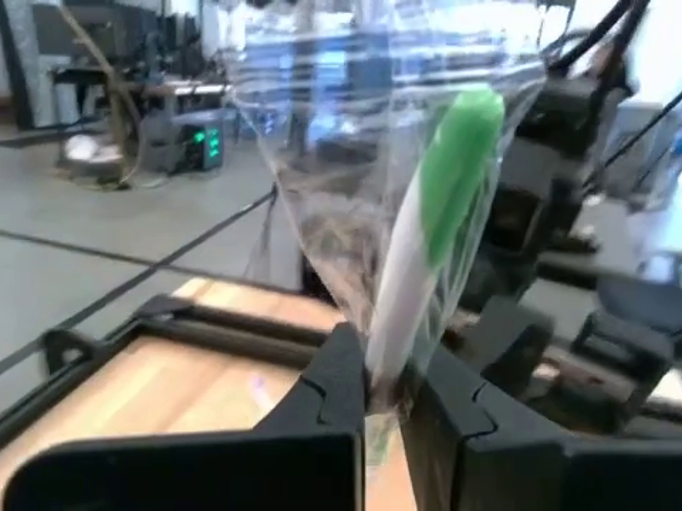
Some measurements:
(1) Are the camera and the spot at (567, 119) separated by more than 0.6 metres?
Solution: No.
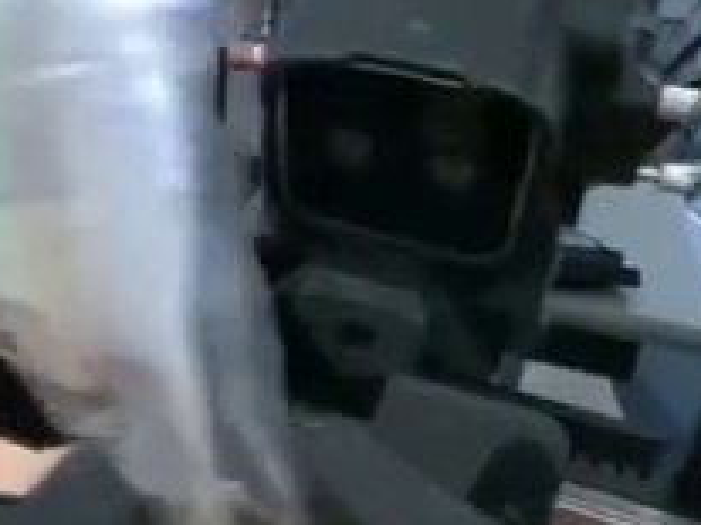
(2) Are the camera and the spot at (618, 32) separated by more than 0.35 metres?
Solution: No.
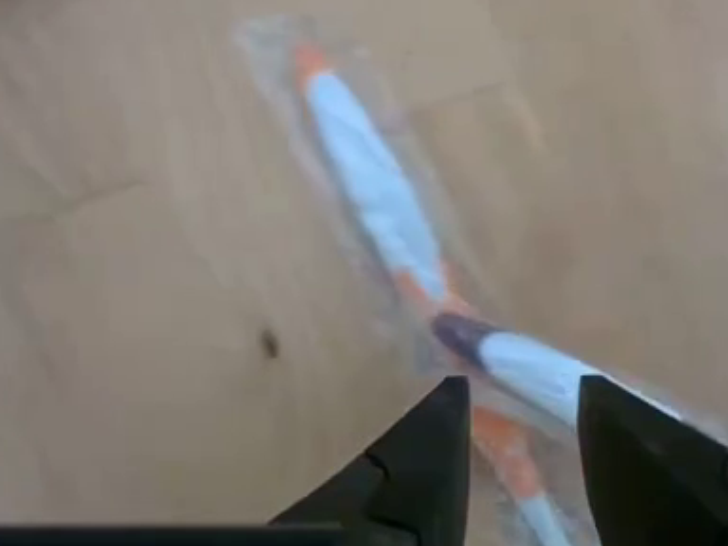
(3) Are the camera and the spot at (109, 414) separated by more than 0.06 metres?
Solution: Yes.
